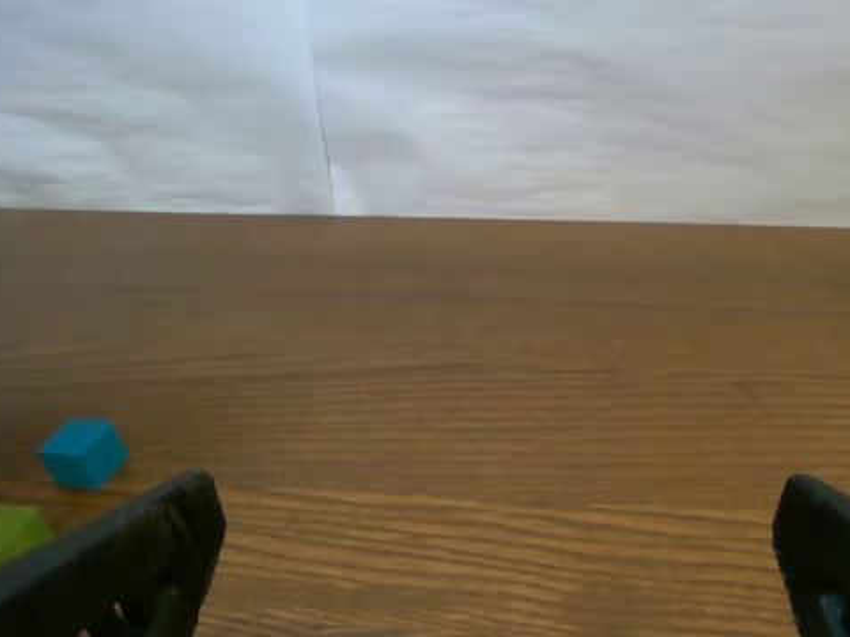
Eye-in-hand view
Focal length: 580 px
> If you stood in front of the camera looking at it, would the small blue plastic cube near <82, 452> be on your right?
yes
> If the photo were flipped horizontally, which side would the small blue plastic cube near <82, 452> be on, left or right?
right
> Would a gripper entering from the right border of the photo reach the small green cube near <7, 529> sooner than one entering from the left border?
no
